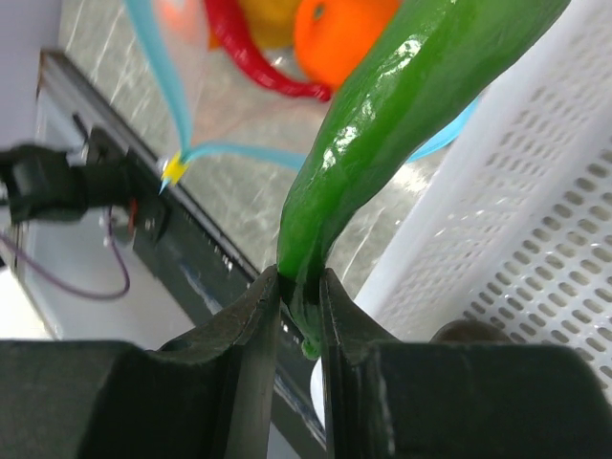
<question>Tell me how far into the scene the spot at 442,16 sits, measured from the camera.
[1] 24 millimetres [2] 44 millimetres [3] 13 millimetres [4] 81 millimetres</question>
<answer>[4]</answer>
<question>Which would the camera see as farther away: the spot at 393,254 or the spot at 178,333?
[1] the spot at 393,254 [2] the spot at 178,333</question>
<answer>[2]</answer>
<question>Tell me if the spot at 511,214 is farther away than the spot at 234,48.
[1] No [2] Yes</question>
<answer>[1]</answer>
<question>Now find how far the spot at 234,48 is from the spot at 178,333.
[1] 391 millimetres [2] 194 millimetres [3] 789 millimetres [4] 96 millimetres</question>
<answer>[1]</answer>
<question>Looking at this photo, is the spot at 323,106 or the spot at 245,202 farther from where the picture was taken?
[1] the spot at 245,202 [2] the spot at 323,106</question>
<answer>[1]</answer>
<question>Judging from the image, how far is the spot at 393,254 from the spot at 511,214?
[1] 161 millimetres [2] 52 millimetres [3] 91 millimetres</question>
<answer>[3]</answer>
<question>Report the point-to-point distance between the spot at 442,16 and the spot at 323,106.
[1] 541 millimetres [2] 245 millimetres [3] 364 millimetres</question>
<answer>[2]</answer>
